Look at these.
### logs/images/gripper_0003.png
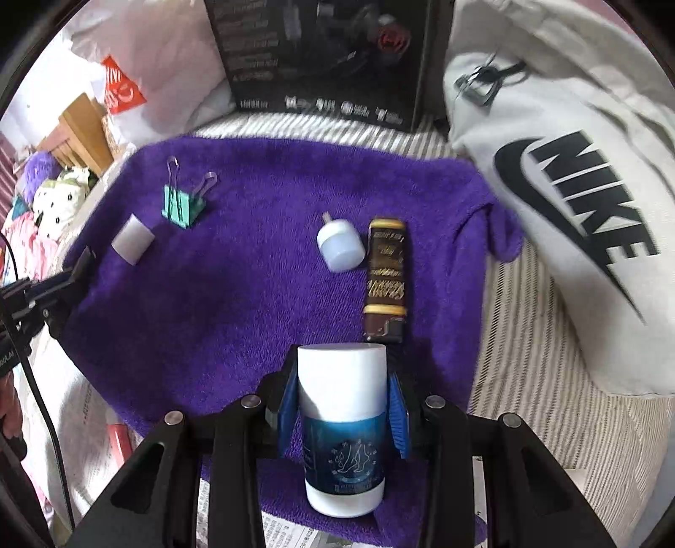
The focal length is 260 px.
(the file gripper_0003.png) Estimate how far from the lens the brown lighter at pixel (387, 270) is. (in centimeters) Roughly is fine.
~14 centimeters

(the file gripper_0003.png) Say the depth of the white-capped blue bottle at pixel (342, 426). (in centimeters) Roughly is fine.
~8 centimeters

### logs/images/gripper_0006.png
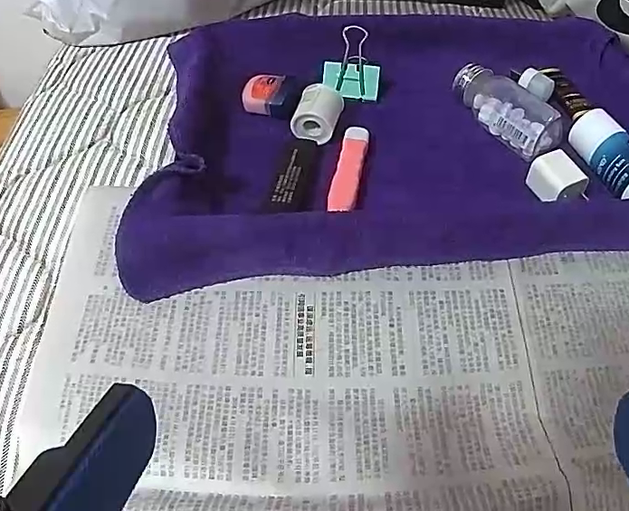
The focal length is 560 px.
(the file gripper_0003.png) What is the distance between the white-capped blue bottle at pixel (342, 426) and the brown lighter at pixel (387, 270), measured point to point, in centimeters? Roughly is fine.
~9 centimeters

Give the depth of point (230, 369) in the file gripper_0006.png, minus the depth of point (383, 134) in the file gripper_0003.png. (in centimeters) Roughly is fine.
6 centimeters

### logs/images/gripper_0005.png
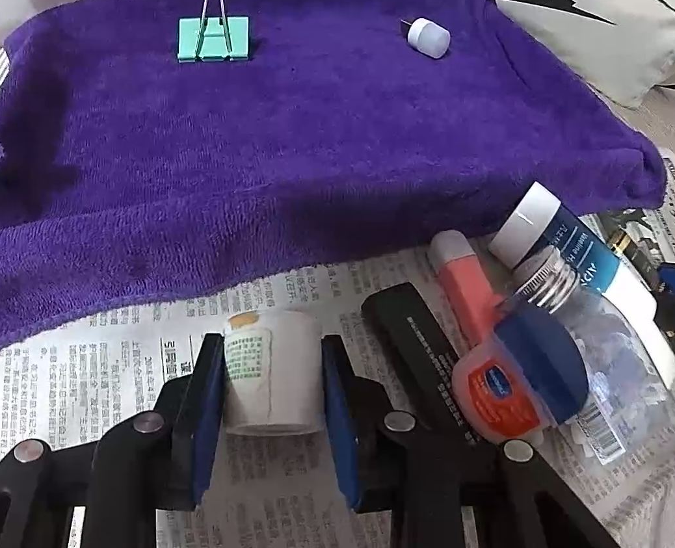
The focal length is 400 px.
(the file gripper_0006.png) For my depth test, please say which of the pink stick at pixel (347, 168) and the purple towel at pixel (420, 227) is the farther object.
the pink stick

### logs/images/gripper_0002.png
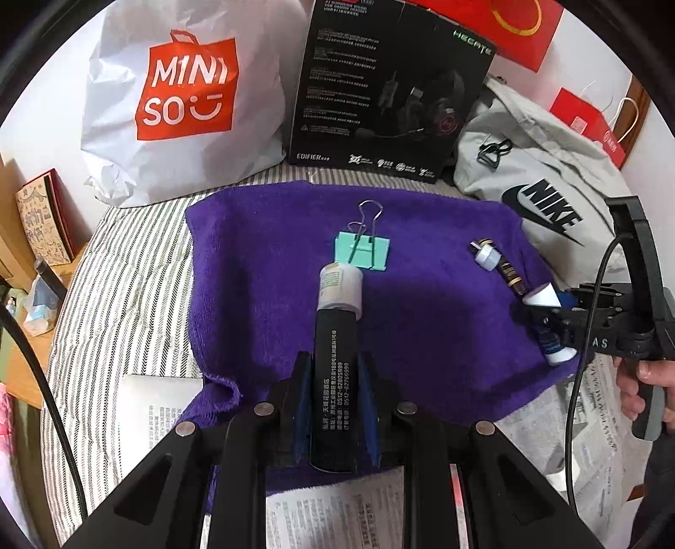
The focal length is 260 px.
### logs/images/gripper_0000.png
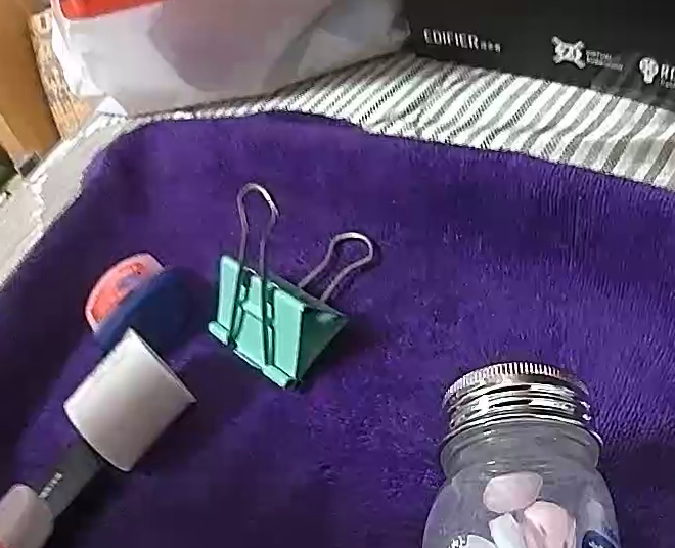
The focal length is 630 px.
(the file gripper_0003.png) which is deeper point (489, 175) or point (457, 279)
point (489, 175)

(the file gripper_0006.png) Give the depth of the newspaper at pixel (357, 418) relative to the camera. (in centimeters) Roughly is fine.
~26 centimeters

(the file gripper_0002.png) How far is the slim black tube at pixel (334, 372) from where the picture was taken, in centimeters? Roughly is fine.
~11 centimeters

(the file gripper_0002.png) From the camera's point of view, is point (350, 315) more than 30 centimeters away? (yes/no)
no

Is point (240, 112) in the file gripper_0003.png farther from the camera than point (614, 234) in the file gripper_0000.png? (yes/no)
yes

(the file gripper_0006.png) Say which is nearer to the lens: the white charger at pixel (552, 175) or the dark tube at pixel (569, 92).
the white charger

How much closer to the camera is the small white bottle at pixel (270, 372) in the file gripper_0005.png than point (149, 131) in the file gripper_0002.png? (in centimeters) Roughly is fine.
5 centimeters

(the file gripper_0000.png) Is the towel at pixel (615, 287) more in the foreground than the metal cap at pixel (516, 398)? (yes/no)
no

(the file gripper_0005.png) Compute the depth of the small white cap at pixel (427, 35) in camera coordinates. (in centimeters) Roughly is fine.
~23 centimeters

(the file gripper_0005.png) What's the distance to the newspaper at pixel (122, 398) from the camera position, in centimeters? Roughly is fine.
~11 centimeters

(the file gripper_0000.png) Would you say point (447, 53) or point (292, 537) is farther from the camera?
point (447, 53)

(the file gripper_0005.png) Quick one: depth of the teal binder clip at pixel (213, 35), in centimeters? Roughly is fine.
~19 centimeters

